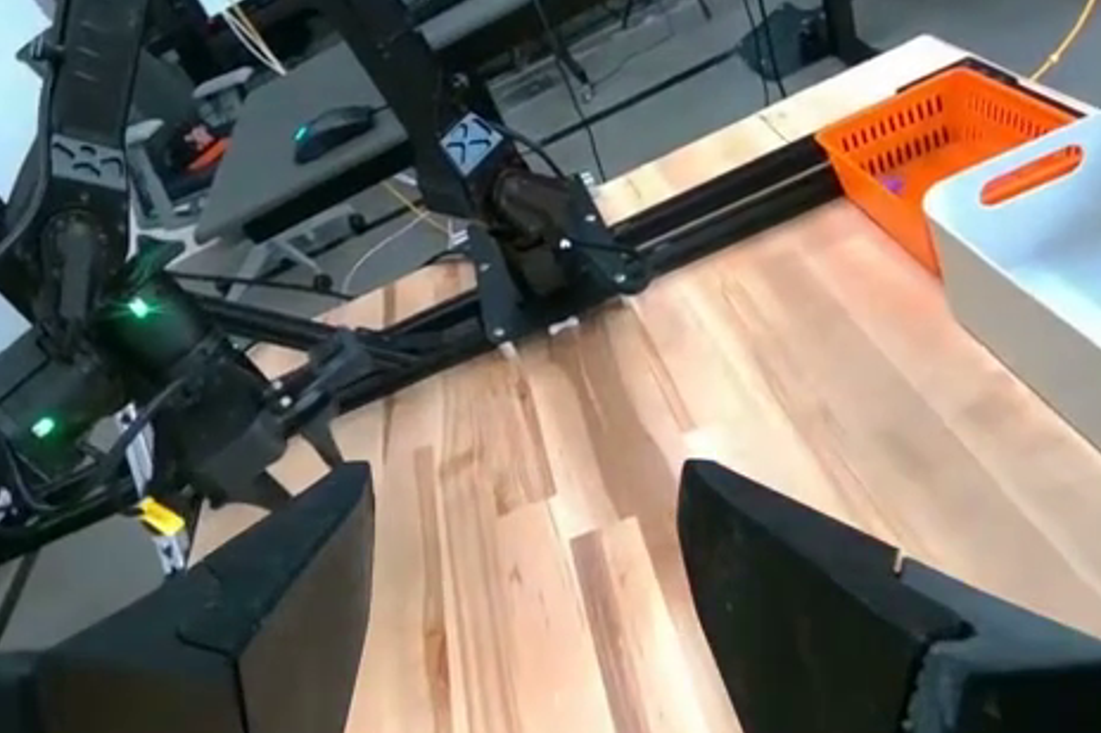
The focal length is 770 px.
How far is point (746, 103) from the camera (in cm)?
244.7
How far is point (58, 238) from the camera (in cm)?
41.0
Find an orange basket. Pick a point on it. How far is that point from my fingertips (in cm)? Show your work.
Where the fingertips would meet: pixel (539, 490), depth ~ 10.9 cm
Orange basket: pixel (959, 119), depth ~ 56.8 cm
Ahead = object depth - fingertip depth = 56.8 - 10.9 = 45.9 cm
Right of the fingertips ~ 35.9 cm
Down from the fingertips ~ -19.8 cm
Distance = sqrt(ahead**2 + right**2 + down**2) = sqrt(45.9**2 + 35.9**2 + (-19.8)**2) = 61.5 cm
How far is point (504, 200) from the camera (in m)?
0.574
